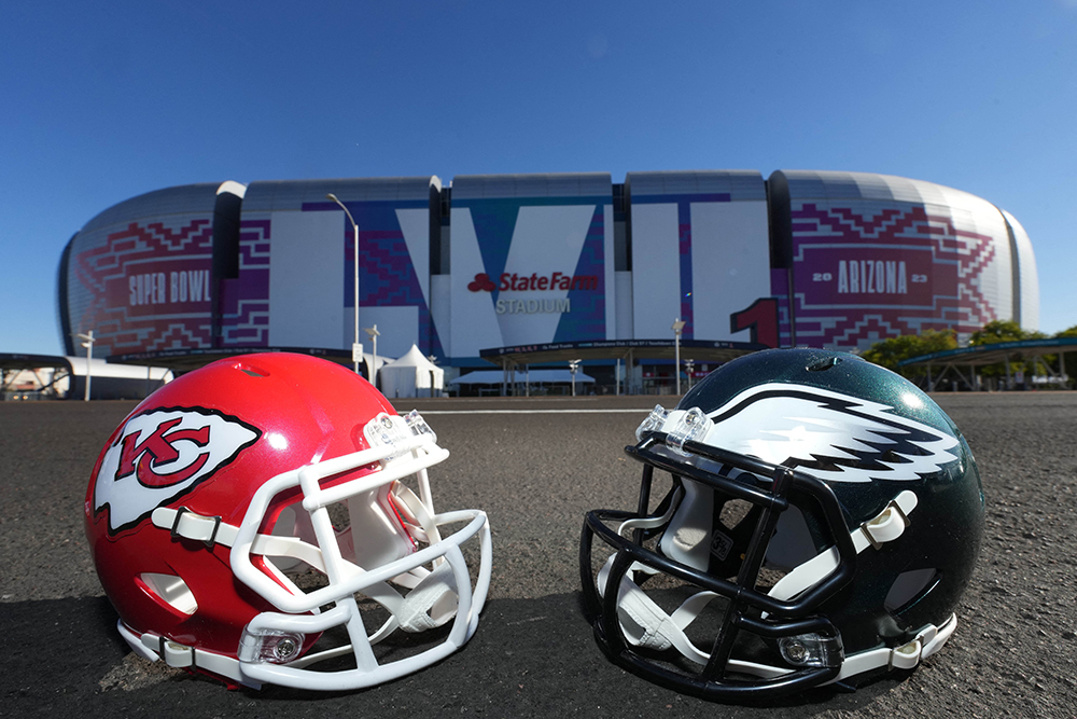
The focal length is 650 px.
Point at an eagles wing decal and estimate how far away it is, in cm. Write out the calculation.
Position in the image: (829, 436)
Opposite edges: (709, 414), (956, 457)
Apparent size = √((956 − 709)² + (457 − 414)²) = 251 px
Actual size ≈ 18.4 cm
Distance from the camera = focal length × actual size / apparent size = 650 × 18.4 / 251 = 47.6 cm
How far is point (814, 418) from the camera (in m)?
0.48
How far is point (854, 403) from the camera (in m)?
0.48
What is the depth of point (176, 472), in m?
0.48
